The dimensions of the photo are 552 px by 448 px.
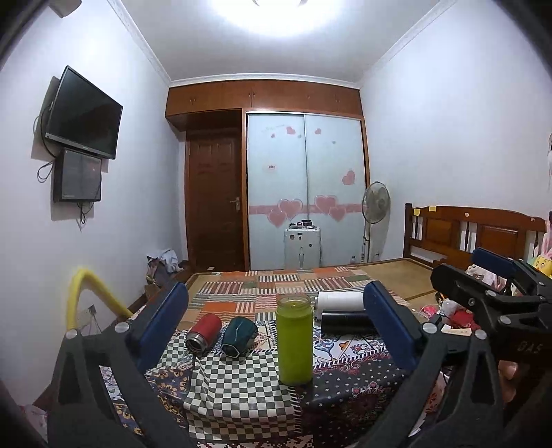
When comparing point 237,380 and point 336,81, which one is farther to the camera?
point 336,81

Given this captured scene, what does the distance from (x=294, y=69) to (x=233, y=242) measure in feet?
8.104

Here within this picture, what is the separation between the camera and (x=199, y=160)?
2.875 m

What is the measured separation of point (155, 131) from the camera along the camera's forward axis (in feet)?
6.443

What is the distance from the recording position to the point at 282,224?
244.5 centimetres

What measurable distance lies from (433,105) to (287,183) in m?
1.765

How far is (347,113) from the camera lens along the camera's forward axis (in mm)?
2370

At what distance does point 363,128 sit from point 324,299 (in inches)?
100.71

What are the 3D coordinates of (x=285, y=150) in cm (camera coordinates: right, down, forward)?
(10.9, -84.3, 238.3)

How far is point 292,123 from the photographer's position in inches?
92.78

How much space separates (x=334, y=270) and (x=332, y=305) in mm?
1118

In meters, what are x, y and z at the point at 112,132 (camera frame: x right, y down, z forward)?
(-1.171, -0.644, 1.083)

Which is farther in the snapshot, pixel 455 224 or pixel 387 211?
pixel 387 211

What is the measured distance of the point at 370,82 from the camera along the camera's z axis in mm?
2018

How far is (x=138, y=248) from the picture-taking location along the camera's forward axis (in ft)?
5.515

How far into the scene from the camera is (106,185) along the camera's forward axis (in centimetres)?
117.5

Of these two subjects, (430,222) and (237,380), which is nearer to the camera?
(237,380)
